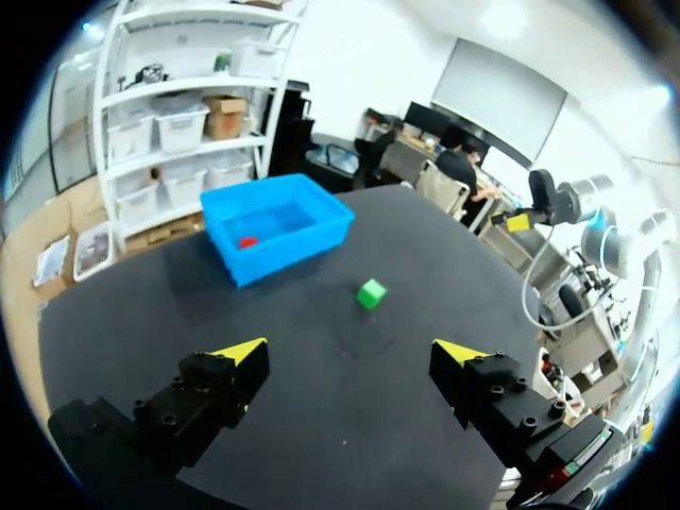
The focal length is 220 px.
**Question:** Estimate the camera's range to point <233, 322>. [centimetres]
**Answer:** 25.2 cm

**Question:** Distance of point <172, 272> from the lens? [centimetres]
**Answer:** 26.2 cm

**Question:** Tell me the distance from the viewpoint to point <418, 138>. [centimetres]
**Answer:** 278.0 cm

